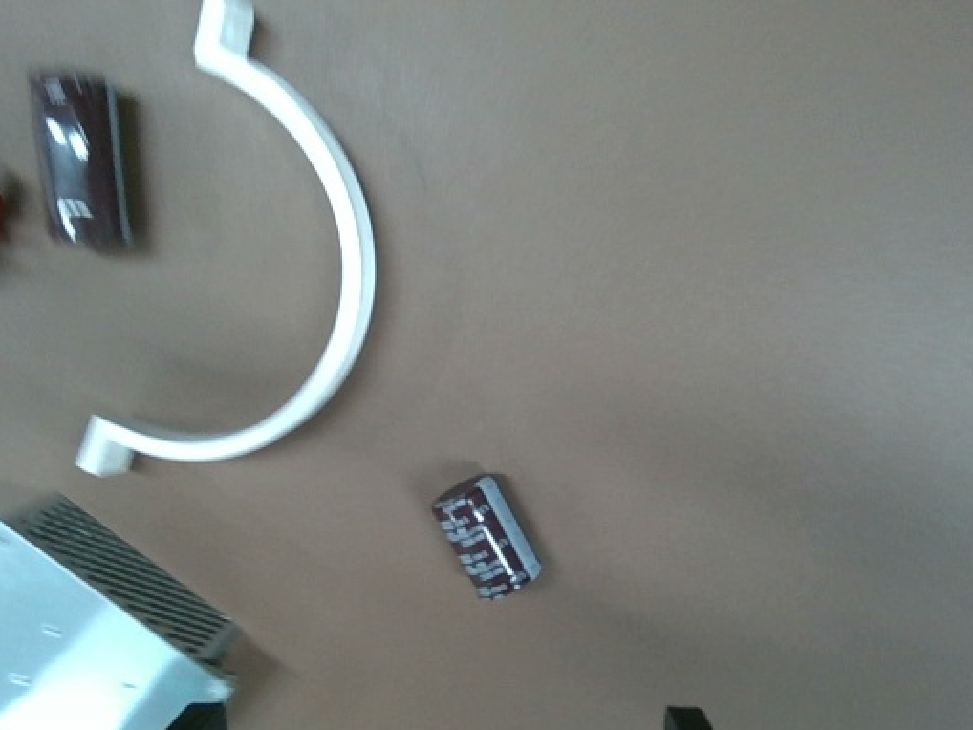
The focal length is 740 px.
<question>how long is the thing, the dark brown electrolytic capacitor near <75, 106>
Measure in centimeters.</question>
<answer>6.3 cm</answer>
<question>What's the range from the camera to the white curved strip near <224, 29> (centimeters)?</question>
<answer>26.8 cm</answer>
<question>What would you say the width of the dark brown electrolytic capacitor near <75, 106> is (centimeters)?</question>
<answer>3.0 cm</answer>
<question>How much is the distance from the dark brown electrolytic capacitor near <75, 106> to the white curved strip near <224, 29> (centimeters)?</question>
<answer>6.7 cm</answer>
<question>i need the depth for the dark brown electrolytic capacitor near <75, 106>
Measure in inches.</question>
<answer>11.1 in</answer>
